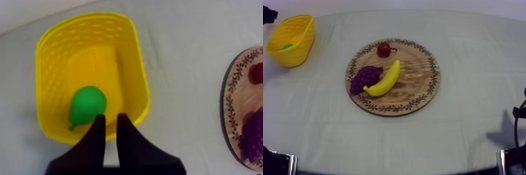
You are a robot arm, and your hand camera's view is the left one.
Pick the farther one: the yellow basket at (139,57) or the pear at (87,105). The pear.
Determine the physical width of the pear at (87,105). 72 mm.
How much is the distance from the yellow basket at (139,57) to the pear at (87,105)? 136 mm.
